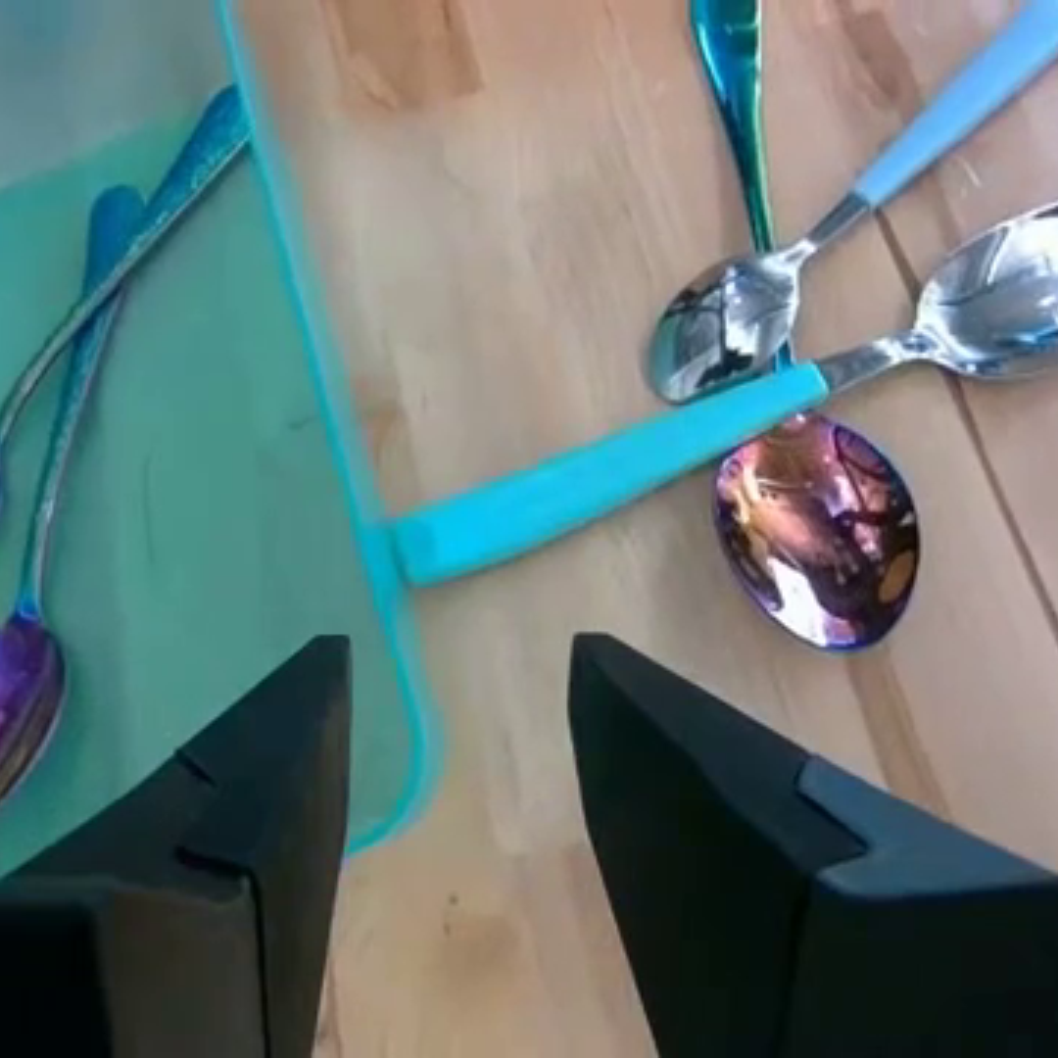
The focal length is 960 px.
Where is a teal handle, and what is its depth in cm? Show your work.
Pixel: (492, 524)
Edge pixels: (397, 560), (827, 392)
Size in the image = sqrt((827 - 397)**2 + (560 - 392)**2) = 462 px
Real size ~ 11.0 cm
Distance from the camera = focal length * real size / size in the image = 960 * 11.0 / 462 = 22.9 cm
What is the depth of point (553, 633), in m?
0.235
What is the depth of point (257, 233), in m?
0.292
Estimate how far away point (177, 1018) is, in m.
0.041
